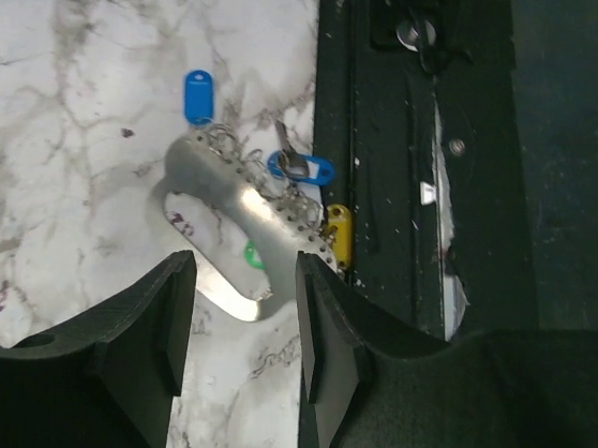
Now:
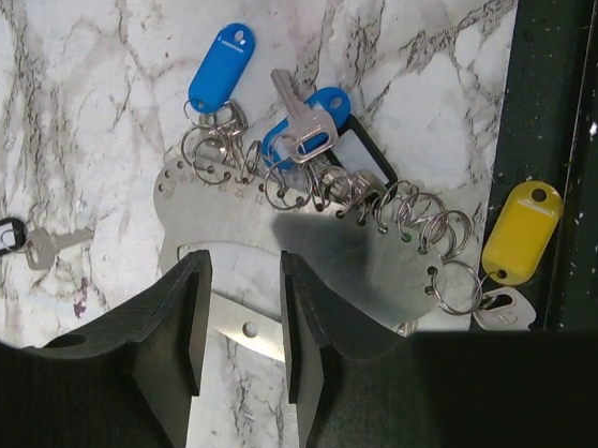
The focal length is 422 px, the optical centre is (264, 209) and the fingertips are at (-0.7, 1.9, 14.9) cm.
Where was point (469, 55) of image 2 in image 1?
[292, 122]
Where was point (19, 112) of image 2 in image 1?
out of view
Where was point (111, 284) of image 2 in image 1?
[34, 283]
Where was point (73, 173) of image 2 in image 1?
[5, 195]
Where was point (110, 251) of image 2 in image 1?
[35, 255]
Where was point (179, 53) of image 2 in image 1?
[106, 113]
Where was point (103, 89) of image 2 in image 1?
[40, 134]
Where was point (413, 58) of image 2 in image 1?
[261, 122]
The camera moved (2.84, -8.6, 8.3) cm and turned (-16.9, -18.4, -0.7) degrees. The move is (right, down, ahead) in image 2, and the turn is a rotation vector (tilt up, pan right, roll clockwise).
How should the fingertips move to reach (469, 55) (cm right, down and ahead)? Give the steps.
Match in image 1: (292, 122)
Lens distortion: small
With the camera's turn undone = (292, 122) rotated by (16.9, 18.4, 0.7) degrees = (452, -35)
Shift in y = -35 − 55 = -90 px
Pixels from centre = -35 − 209 = -244 px
Depth = (focal length × move down − pixels from centre × move ahead) / shift = (422 × (-8.6) − (-244) × 8.3) / (-90) = (-3629.2 − (-2025.2)) / (-90) = -1604 / (-90) = 17.8 cm
Right of the camera ≈ 8.8 cm
Down from the camera ≈ -6.6 cm
Offset = (right, down, depth) − fingertips = (8.8, -6.6, 17.8) − (-0.7, 1.9, 14.9) = (9.5, -8.5, 2.9) cm
Between the fingers? no
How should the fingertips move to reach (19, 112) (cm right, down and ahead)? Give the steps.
Match in image 1: out of view, so can't triangulate
Estimated depth ≈ 26.2 cm
Right of the camera ≈ -15.4 cm
Down from the camera ≈ -6.2 cm
Offset = (right, down, depth) − fingertips = (-15.4, -6.2, 26.2) − (-0.7, 1.9, 14.9) = (-14.7, -8.1, 11.3) cm
Between the fingers? no
